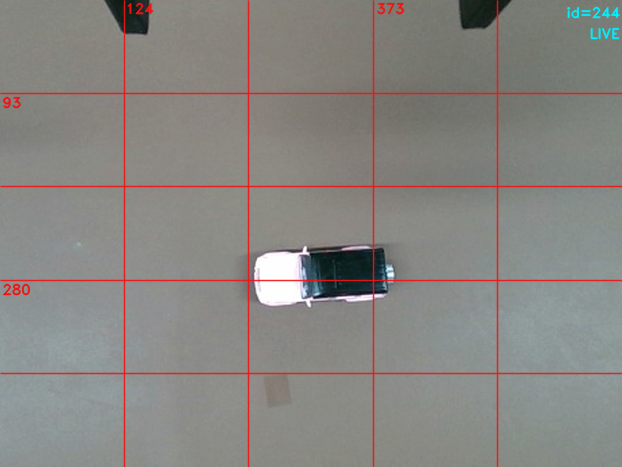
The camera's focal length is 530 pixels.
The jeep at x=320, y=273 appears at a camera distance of 50.1 cm.
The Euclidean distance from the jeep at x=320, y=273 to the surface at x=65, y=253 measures 25.6 cm.
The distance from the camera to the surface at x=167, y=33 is 54.4 cm.
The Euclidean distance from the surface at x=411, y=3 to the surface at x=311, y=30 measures 11.7 cm.
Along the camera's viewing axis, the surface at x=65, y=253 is 50.7 cm out.
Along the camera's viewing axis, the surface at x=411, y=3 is 58.0 cm out.
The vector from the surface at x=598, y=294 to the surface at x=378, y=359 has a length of 24.0 cm.
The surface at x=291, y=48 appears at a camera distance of 55.9 cm.
